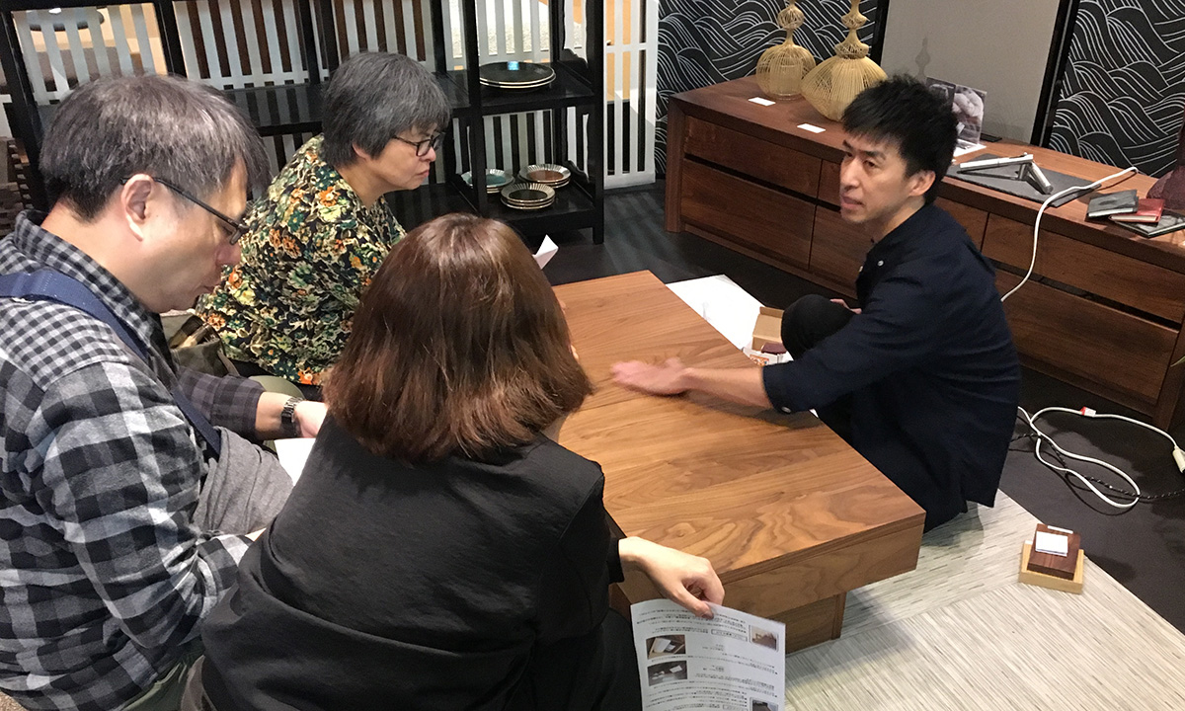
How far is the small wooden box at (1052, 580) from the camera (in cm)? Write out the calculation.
Edges: (1019, 562), (1083, 572)
Actual size ≈ 13.8 cm
Size in pixels = √((1083 - 1019)² + (572 - 562)²) = 65 px
Focal length ≈ 960 px
Depth = focal length · actual size / size in pixels = 960 · 13.8 / 65 = 203.8 cm
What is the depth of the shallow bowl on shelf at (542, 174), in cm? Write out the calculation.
Edges: (520, 169), (569, 179)
Actual size ≈ 20.0 cm
Size in pixels = √((569 - 520)² + (179 - 169)²) = 50 px
Depth = focal length · actual size / size in pixels = 960 · 20.0 / 50 = 384.0 cm
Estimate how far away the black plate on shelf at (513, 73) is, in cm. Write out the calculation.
Edges: (479, 75), (555, 75)
Actual size ≈ 27.7 cm
Size in pixels = 555 - 479 = 76 px
Depth = focal length · actual size / size in pixels = 960 · 27.7 / 76 = 349.9 cm
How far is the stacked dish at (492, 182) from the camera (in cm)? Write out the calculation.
Edges: (466, 184), (513, 178)
Actual size ≈ 18.6 cm
Size in pixels = √((513 - 466)² + (184 - 178)²) = 47 px
Depth = focal length · actual size / size in pixels = 960 · 18.6 / 47 = 379.9 cm
